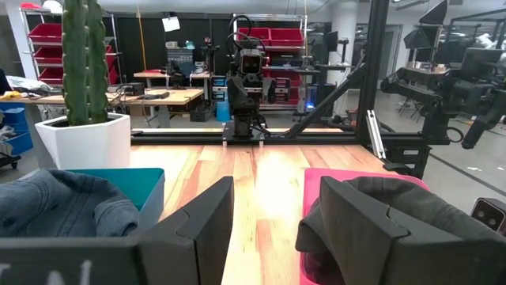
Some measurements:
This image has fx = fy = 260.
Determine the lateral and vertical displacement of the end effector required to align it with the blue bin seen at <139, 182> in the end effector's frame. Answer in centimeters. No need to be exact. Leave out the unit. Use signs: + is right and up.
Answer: [-21, -16]
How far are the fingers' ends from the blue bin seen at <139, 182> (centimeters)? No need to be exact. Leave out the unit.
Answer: 40
